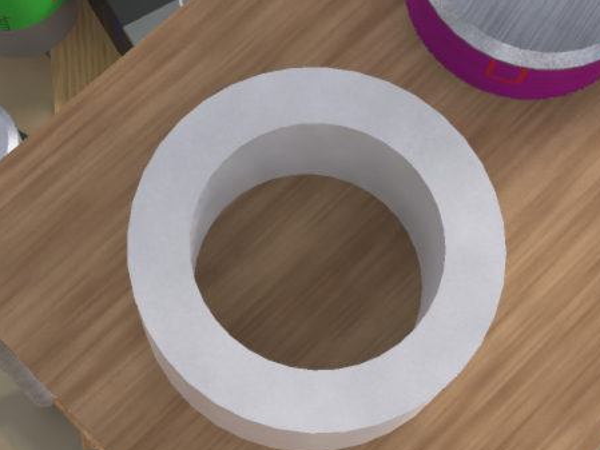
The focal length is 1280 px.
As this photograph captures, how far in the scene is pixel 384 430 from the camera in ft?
1.301

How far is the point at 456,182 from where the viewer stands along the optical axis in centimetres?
38.8

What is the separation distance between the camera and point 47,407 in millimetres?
734

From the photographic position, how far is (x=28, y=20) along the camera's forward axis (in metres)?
0.749

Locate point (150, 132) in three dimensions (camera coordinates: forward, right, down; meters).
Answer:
(0.438, -0.051, -0.031)

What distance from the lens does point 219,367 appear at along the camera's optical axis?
1.207 ft

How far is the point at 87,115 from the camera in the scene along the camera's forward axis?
0.439m

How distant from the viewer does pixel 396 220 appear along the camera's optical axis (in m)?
0.434

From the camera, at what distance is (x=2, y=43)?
30.40 inches

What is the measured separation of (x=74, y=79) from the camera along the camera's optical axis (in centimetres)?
79.1
